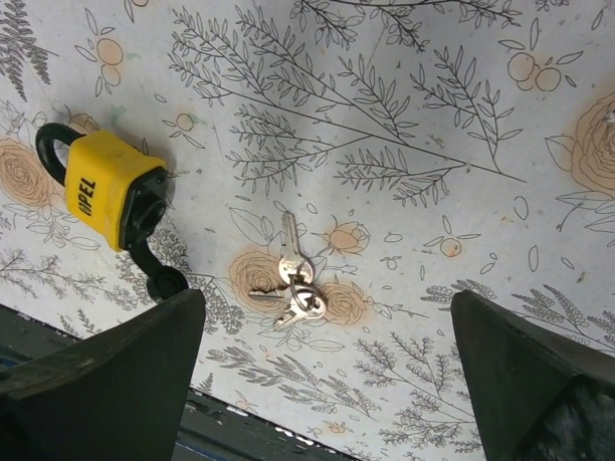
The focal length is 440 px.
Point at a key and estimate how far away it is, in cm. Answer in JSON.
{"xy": [295, 265], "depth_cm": 21.8}
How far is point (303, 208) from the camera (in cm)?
20.2
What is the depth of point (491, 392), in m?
0.113
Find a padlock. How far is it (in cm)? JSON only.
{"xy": [112, 178], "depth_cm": 18.6}
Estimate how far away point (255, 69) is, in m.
0.177
